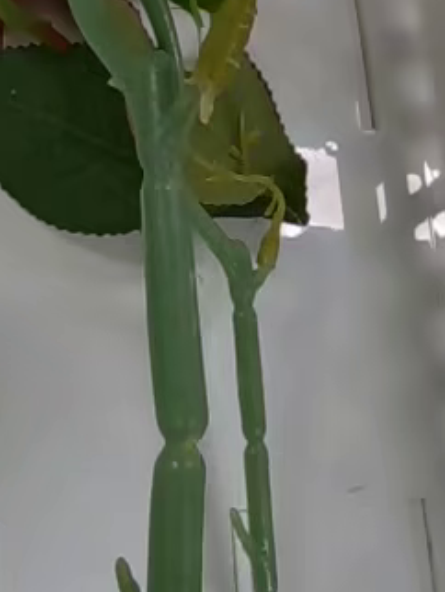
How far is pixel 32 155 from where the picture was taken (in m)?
0.18

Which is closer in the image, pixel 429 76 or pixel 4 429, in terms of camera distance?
pixel 4 429

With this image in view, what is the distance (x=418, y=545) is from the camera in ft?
0.61

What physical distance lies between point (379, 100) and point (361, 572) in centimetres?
13.4

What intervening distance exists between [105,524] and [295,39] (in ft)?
0.49

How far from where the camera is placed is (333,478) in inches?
7.24

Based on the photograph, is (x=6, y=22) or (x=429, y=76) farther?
(x=429, y=76)

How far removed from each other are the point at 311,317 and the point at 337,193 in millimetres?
39

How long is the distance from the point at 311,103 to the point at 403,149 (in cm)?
3.1

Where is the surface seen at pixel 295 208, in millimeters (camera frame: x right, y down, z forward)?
(19, -24, 199)

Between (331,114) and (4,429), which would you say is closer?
(4,429)

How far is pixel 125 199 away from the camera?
181 millimetres

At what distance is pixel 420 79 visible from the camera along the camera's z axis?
0.23m

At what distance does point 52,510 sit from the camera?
0.17 meters

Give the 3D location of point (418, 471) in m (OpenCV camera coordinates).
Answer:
(0.050, 0.045, 0.191)

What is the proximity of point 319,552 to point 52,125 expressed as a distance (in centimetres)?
12.3

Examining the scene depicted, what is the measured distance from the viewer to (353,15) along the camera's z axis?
0.23 meters

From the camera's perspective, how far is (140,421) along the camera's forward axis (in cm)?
17.8

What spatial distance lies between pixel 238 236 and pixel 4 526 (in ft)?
0.31

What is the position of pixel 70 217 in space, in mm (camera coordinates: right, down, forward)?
(-39, -20, 183)

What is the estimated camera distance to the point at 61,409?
17.2cm
